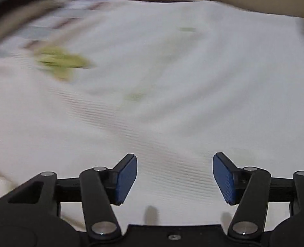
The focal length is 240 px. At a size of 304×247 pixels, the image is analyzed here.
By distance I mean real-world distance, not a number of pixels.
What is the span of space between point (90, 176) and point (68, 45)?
0.444 m

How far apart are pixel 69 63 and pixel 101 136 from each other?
0.198 m

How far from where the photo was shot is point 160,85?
35.5 centimetres

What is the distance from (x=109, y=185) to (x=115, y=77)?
30.0cm

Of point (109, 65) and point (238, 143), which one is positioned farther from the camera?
point (109, 65)

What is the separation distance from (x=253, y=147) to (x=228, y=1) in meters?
0.428

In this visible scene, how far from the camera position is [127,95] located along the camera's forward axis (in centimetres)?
34.5

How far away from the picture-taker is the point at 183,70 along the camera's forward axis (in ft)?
1.232

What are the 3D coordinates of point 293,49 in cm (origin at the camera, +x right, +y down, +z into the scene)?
(28.2, -14.4, 40.2)

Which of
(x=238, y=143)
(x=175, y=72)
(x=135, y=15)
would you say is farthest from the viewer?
(x=135, y=15)

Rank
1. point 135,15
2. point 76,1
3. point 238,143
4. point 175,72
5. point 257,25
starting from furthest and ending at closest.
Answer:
point 76,1 > point 135,15 > point 257,25 > point 175,72 > point 238,143

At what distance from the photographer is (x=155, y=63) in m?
0.392

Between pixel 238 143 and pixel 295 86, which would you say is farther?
pixel 295 86

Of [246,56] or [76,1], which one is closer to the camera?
[246,56]

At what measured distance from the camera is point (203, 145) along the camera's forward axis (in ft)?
0.908

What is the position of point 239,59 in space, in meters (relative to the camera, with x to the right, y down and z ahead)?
(0.154, -0.112, 0.393)

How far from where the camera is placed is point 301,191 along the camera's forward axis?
0.072 m

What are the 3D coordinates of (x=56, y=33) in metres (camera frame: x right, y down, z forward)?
(-0.249, -0.224, 0.548)

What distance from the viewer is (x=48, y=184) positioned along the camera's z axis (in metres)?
0.084

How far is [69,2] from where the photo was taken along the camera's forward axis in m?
0.710

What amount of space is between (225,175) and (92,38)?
1.489 ft

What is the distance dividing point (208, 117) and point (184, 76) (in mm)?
89

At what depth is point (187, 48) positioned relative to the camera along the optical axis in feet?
1.370
